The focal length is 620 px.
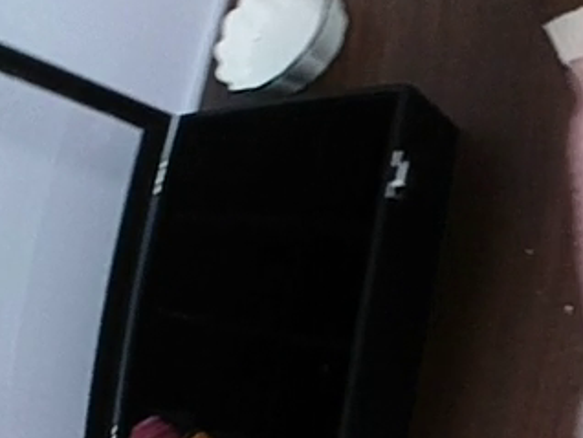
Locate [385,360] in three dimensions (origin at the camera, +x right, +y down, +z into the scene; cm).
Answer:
(6.0, 9.0, 38.4)

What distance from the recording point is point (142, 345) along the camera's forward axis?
0.520 m

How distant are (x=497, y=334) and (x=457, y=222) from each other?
0.087 metres

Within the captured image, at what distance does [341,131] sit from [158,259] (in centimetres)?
19.9

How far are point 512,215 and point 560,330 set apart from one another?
88mm

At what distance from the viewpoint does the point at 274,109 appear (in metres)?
0.477

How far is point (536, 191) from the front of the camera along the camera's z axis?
1.295ft

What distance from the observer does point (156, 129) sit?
1.810 ft

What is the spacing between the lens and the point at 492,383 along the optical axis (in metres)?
0.378

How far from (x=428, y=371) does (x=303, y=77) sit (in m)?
0.283

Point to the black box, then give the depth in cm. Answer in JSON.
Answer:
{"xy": [294, 404], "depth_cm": 41.8}

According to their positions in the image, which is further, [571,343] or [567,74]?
[567,74]

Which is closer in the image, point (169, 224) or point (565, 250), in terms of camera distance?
point (565, 250)

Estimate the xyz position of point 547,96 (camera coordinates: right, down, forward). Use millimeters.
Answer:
(177, -92, 408)

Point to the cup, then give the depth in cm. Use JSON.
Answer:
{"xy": [279, 28], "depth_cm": 60.3}

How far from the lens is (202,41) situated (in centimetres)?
70.6

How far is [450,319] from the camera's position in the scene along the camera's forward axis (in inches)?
16.18

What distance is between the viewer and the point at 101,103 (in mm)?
520
